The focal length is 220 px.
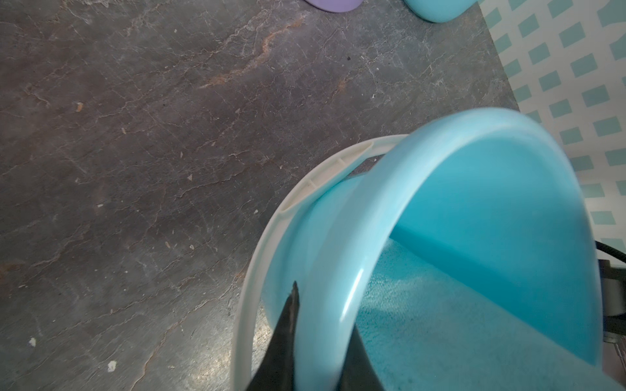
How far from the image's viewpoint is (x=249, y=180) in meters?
0.253

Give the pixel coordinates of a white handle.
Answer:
(322, 176)

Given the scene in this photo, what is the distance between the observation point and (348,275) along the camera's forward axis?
0.201 ft

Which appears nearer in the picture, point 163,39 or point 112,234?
point 112,234

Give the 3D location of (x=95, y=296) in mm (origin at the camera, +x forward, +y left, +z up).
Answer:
(193, 194, -88)

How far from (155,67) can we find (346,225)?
0.282m

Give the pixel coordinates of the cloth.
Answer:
[423, 322]

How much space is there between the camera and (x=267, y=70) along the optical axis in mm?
280

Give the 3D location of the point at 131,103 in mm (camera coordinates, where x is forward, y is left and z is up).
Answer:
(222, 187, 83)

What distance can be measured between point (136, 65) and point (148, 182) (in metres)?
0.118

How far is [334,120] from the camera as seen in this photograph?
1.003 ft

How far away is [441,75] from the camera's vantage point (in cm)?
40.5

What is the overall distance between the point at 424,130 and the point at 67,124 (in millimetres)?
299

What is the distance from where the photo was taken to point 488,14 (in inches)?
20.42

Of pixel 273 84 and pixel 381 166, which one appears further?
pixel 273 84

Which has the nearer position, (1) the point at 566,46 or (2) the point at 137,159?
(2) the point at 137,159

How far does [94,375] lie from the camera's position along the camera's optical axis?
186 mm

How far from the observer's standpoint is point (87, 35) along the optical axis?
0.711 ft

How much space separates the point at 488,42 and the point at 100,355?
77.9 centimetres
